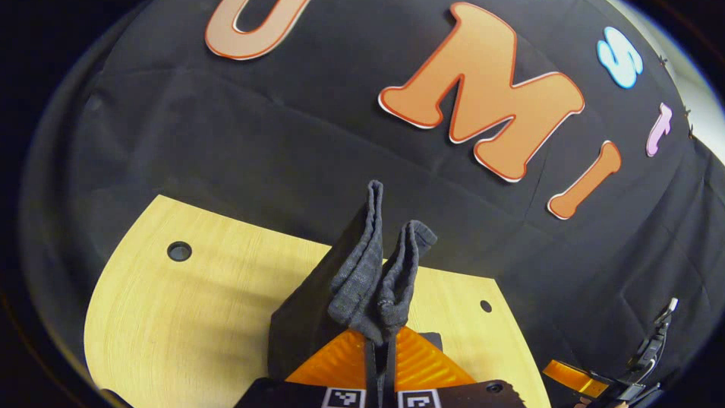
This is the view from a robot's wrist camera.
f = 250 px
what's the real distance pixel column 464, row 219 to pixel column 291, row 71
[mm]

~487 mm.

Work out how far pixel column 495, row 113 is from pixel column 395, row 184. [mm]

~235 mm.

Any idea how far pixel column 304, row 153 is from pixel column 290, row 179 (mm)?

~72 mm.

Does pixel column 290, row 179 lie farther from the camera than pixel column 291, row 71? Return a boolean.

True

Could you estimate how far pixel column 495, row 113 is from the camera (mm)?

~339 mm.

Compare the depth of pixel column 304, row 153 and pixel column 464, row 219; which is closer to the camera?

Pixel column 304, row 153.

